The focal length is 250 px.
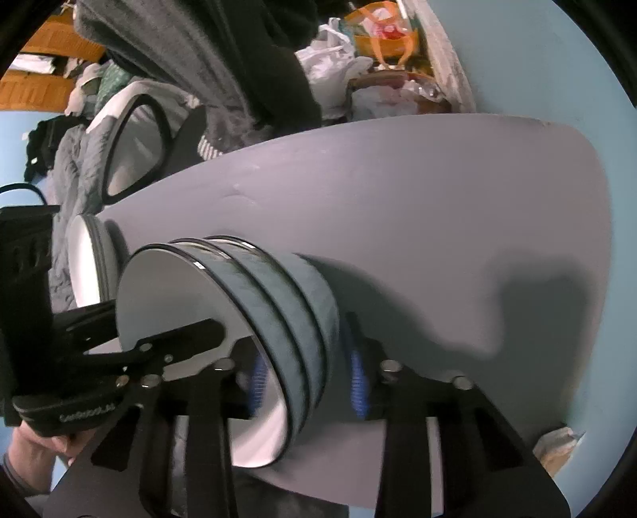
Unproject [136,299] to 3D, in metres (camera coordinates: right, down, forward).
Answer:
(-0.094, 0.022, 0.109)

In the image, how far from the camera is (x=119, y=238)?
0.26 meters

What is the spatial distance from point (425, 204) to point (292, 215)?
3.25 inches

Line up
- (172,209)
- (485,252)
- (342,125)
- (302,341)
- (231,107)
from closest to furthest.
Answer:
(302,341) → (485,252) → (342,125) → (172,209) → (231,107)

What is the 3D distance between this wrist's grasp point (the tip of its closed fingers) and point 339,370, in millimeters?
54

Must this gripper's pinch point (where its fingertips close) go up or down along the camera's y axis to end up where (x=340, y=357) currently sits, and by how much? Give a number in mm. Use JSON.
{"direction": "down", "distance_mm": 29}

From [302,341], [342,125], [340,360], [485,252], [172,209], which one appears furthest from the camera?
[172,209]

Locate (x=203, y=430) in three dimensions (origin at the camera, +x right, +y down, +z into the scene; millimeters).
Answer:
(-29, 46, 50)

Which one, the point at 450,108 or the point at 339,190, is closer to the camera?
the point at 339,190

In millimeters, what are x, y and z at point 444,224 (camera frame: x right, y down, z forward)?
(75, -20, 121)

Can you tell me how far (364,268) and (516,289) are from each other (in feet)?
0.32

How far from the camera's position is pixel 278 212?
6.33 inches

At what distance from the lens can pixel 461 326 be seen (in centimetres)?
12.3

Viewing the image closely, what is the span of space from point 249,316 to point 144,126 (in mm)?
1176

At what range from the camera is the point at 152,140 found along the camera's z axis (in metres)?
0.84

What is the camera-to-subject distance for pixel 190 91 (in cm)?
33.3

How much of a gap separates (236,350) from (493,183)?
155mm

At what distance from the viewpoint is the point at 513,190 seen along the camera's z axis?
3.92 inches

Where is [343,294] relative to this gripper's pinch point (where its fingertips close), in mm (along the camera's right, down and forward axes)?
(20, -15, 21)

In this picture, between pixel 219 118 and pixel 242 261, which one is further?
pixel 219 118

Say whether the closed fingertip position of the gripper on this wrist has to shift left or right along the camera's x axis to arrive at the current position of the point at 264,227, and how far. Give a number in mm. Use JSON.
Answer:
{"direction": "left", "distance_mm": 31}

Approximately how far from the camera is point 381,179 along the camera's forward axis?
0.13 m

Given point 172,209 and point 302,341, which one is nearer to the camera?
point 302,341

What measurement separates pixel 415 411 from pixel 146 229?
285mm

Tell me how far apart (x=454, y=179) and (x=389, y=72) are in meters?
0.56

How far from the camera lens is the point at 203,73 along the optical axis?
0.24 metres

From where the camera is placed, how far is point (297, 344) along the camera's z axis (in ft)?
0.27
